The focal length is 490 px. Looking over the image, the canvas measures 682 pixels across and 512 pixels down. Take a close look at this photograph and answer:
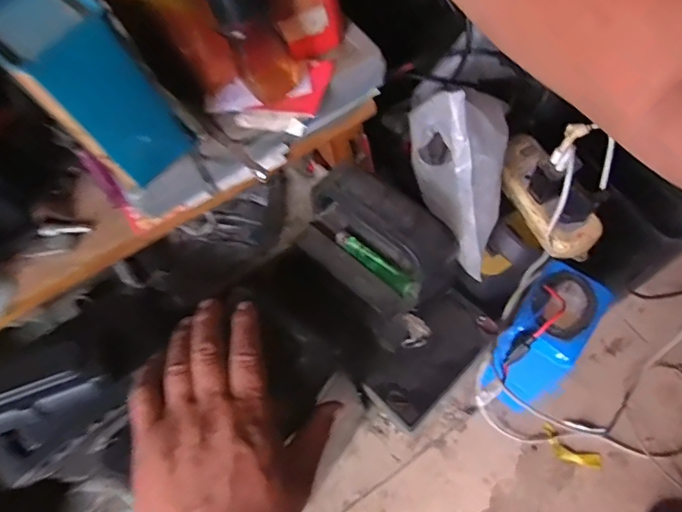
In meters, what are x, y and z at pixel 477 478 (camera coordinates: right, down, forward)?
(0.182, 0.296, 0.639)

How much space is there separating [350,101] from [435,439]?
0.475 meters

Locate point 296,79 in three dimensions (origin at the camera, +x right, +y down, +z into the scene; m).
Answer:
(-0.035, -0.144, 0.397)

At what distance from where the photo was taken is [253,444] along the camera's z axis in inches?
12.21

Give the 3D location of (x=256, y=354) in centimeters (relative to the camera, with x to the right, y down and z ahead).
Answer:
(-5.7, 6.7, 33.9)

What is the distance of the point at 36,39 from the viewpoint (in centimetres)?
28.6

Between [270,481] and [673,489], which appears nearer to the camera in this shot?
[270,481]

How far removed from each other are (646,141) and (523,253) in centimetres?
24.9

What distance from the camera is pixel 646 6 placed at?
215 millimetres

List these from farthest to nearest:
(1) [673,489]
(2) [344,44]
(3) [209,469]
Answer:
(1) [673,489] > (2) [344,44] > (3) [209,469]

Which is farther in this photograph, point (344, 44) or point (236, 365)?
point (344, 44)

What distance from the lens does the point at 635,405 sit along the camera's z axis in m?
0.636

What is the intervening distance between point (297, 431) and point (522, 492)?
43.6 cm

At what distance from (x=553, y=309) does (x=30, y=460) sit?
1.413 feet

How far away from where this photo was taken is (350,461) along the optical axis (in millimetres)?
662

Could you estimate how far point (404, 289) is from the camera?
39.8 centimetres

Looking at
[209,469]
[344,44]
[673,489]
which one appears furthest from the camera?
[673,489]

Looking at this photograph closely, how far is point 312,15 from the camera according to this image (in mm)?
378

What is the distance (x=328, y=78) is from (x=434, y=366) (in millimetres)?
303

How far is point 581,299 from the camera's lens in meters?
0.450

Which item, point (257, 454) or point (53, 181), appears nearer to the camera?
point (257, 454)

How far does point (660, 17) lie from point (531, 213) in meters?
0.283

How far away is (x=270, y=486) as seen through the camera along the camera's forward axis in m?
0.305
